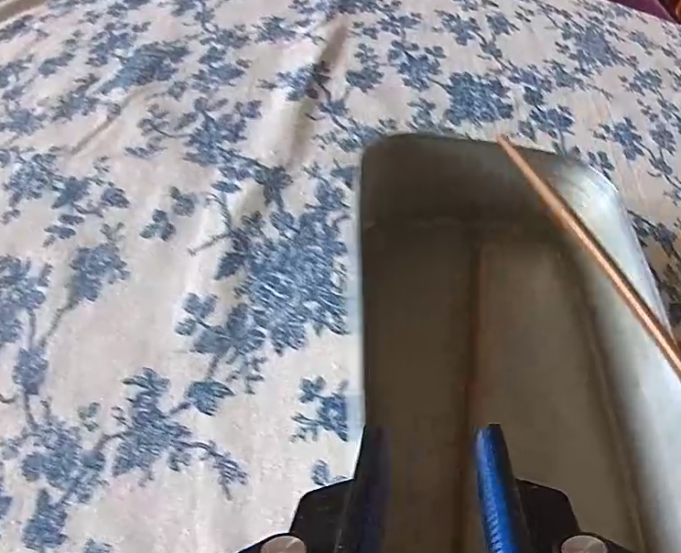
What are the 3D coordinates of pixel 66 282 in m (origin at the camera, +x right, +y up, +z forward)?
(-0.130, -0.001, 0.243)

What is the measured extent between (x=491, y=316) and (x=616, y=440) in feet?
0.264

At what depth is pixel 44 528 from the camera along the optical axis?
0.175 m

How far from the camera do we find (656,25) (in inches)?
20.75

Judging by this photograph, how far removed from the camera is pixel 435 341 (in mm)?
240

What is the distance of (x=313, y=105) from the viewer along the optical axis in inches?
13.32

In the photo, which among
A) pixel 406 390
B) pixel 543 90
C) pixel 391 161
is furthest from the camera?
pixel 543 90

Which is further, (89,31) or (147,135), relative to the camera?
(89,31)

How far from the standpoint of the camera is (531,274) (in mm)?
268

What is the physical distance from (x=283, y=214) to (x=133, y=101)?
0.462ft

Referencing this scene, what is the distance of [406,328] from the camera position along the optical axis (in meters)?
0.243

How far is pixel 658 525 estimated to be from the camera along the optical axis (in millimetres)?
180

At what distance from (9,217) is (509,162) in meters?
0.257

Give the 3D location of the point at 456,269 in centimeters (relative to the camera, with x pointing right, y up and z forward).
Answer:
(5.5, 0.3, 26.4)

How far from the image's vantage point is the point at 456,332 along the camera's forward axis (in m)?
0.243

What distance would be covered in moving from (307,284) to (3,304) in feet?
0.485

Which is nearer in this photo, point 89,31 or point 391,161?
point 391,161
